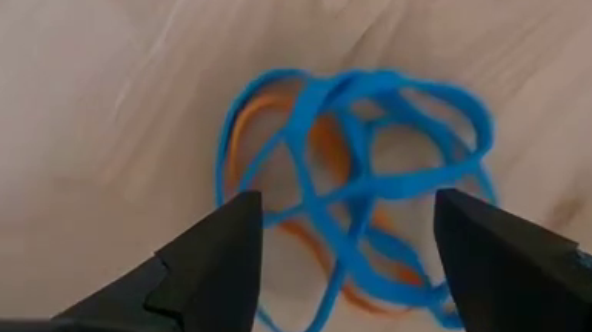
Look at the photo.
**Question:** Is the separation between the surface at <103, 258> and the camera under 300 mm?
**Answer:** Yes

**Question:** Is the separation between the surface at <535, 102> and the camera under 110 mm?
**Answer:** No

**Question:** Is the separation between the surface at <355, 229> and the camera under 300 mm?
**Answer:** Yes

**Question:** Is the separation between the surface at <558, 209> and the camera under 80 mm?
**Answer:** No

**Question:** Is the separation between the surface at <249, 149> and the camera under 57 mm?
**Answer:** No

